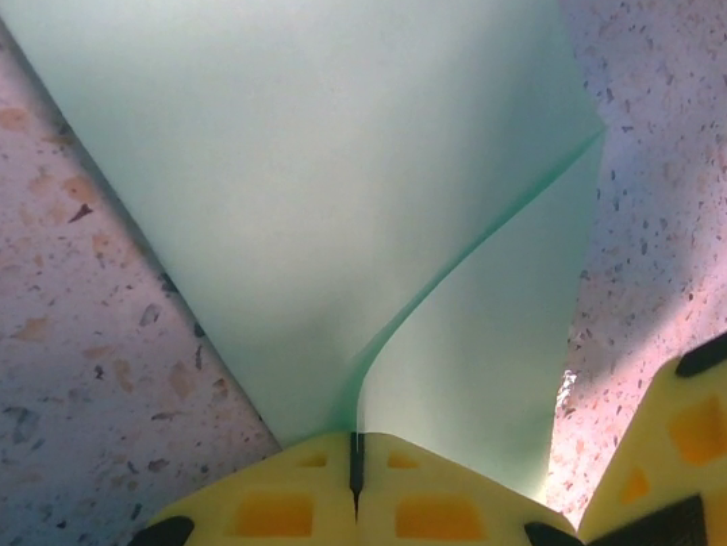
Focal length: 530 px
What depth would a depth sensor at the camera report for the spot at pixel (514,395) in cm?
11.6
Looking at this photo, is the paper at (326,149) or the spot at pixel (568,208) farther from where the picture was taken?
spot at pixel (568,208)
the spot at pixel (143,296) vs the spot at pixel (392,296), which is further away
spot at pixel (392,296)
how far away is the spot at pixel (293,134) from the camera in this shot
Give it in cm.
8.3
